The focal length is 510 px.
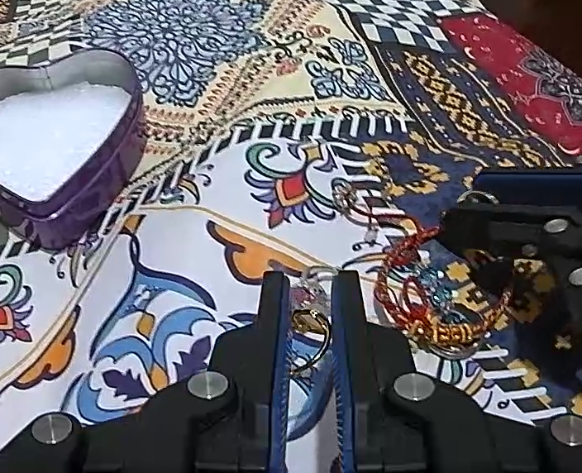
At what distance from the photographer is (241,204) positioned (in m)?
0.197

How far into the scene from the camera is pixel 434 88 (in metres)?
0.298

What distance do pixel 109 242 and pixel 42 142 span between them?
0.196ft

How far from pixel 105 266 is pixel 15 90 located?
119 mm

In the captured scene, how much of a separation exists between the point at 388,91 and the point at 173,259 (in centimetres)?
16.5

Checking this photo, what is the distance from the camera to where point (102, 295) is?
19.0cm

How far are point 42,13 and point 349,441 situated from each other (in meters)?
0.412

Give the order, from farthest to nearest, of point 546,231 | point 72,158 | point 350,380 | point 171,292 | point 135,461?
point 72,158 → point 171,292 → point 546,231 → point 350,380 → point 135,461

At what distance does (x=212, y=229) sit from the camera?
19.0cm

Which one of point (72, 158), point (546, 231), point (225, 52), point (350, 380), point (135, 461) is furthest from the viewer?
point (225, 52)

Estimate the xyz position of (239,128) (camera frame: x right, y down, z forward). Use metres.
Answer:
(-0.023, -0.048, 0.224)

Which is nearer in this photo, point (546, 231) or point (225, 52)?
point (546, 231)

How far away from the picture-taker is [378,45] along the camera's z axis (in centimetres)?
30.2

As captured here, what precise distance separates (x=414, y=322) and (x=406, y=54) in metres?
0.208

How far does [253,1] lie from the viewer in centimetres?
31.7

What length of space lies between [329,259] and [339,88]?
10.8 centimetres

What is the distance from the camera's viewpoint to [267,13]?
0.992ft

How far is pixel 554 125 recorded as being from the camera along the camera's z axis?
0.303 m

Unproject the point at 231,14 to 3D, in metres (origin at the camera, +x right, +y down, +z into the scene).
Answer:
(-0.040, -0.145, 0.312)

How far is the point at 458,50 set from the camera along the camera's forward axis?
1.123ft

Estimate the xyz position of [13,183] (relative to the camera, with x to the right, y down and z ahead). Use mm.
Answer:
(-124, -19, 202)

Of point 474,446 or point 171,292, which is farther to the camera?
point 171,292

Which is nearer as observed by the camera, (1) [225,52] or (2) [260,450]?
(2) [260,450]
